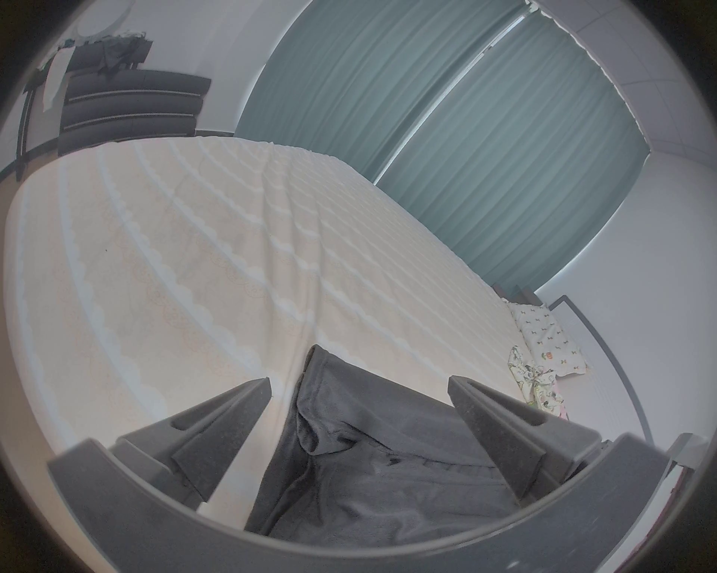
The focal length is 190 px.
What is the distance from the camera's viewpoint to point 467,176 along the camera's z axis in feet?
4.05

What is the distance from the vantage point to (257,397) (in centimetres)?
8.0

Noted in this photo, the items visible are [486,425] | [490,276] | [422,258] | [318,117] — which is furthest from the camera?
[490,276]

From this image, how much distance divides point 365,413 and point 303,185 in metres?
0.53

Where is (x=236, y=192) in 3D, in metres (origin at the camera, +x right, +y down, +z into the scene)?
(-0.214, -0.167, 0.287)

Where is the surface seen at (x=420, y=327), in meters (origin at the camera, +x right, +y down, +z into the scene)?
(0.115, 0.075, 0.343)

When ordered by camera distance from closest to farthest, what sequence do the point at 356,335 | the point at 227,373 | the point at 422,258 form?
1. the point at 227,373
2. the point at 356,335
3. the point at 422,258

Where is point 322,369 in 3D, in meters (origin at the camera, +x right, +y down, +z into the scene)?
(-0.031, 0.073, 0.162)

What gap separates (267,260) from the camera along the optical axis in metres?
0.23

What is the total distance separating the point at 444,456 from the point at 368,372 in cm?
14.0

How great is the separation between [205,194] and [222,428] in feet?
1.08

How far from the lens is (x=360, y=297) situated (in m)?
0.30

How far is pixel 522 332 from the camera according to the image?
102.0cm

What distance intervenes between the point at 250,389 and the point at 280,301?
139mm

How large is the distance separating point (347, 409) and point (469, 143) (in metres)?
1.72

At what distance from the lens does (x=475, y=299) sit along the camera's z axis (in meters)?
0.75

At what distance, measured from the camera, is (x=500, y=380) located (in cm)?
41.3

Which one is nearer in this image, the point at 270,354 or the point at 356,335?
the point at 270,354

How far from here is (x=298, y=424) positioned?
12.7cm

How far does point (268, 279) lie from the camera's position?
21.3 centimetres

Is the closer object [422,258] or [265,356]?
[265,356]

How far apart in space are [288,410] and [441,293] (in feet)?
1.63
